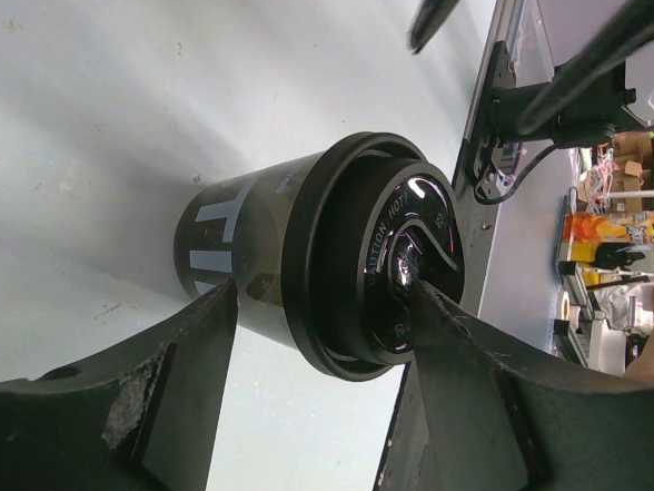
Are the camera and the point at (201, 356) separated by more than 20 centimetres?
no
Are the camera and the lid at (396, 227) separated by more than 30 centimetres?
no
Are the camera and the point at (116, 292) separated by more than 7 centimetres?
yes
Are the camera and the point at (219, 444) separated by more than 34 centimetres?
no
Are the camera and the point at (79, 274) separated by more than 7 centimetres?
yes
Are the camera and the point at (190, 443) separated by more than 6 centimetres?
yes
